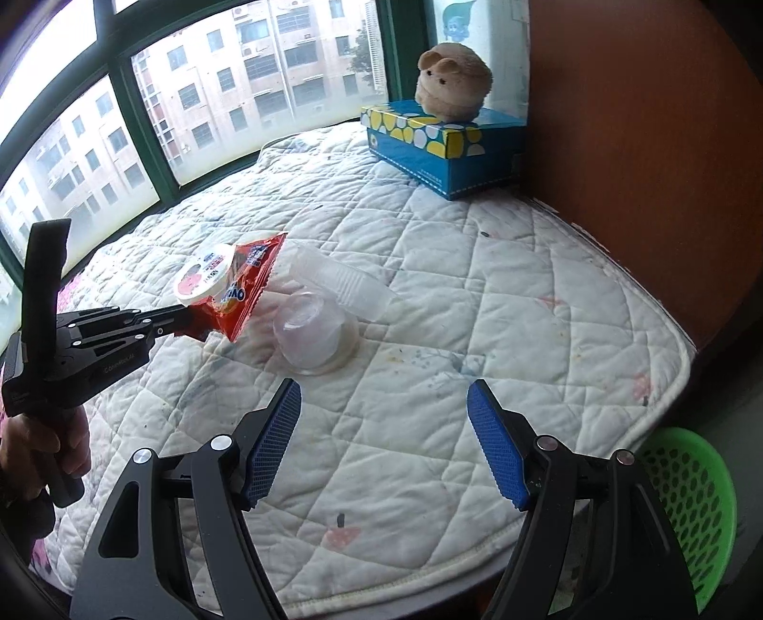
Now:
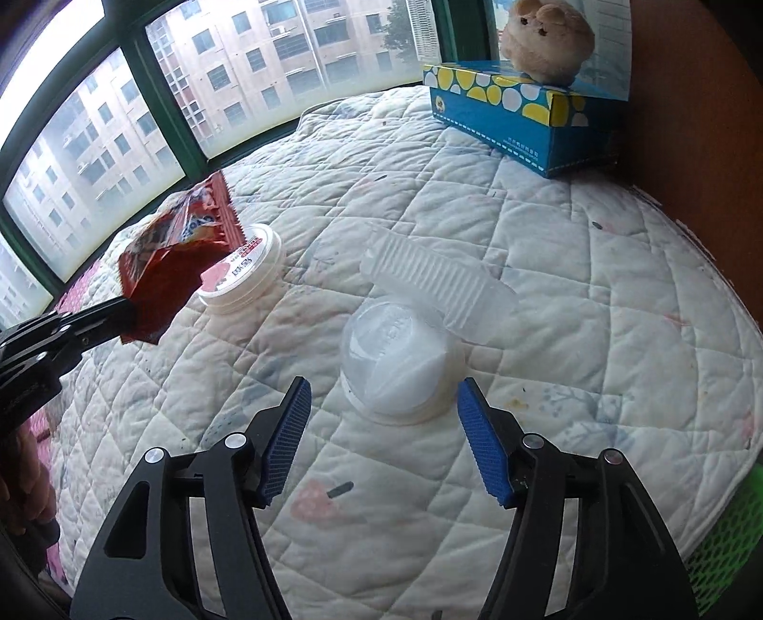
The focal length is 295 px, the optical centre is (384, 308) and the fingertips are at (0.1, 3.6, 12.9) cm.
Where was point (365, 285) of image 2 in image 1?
[298, 287]
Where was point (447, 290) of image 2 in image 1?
[344, 288]
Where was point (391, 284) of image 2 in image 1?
[312, 285]
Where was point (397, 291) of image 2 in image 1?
[316, 290]
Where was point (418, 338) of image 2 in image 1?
[325, 320]
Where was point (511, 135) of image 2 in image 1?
[422, 167]
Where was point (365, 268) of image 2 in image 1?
[296, 276]
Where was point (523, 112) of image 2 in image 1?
[427, 148]
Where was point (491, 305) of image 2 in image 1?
[373, 297]
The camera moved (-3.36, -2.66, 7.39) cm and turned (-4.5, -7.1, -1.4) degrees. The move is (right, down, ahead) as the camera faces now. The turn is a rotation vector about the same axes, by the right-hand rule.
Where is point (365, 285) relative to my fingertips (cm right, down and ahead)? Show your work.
Same point in image 1: (298, 287)
Lens distortion: too large to triangulate
Depth by eye: about 19.8 cm
Right of the camera = (x - centre x) * depth / focal length = (365 - 384) * 19.8 / 295 = -1.3 cm
Down from the camera = (y - centre y) * depth / focal length = (285 - 308) * 19.8 / 295 = -1.5 cm
From the fingertips = (right, down, depth) - fingertips = (-1.3, -1.5, 19.8) - (0.1, 3.6, 12.9) = (-1.4, -5.1, 6.9) cm
Between the fingers? no
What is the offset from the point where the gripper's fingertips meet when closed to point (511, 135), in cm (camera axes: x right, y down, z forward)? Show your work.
Same point in image 1: (422, 167)
Lens distortion: too large to triangulate
Depth by eye: about 23.2 cm
Right of the camera: about 12.5 cm
Down from the camera: about -16.9 cm
From the fingertips = (right, down, depth) - fingertips = (12.5, -16.9, 23.2) - (0.1, 3.6, 12.9) = (12.4, -20.5, 10.3) cm
Between the fingers? no
